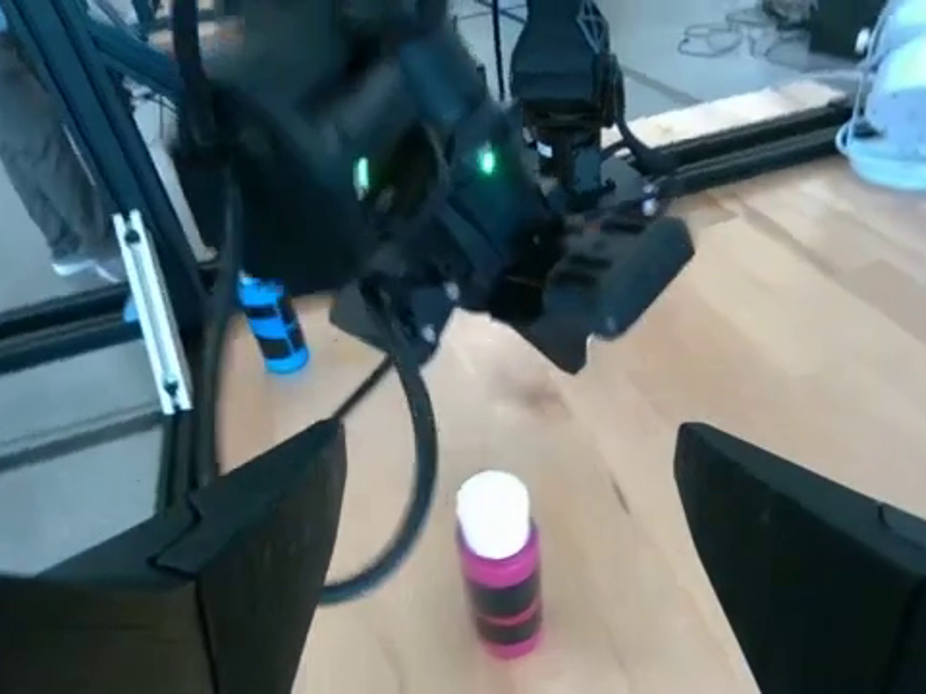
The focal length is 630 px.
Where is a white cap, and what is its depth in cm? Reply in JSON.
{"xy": [492, 498], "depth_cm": 23.9}
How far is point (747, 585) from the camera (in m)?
0.085
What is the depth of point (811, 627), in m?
0.073
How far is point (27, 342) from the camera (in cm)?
50.8
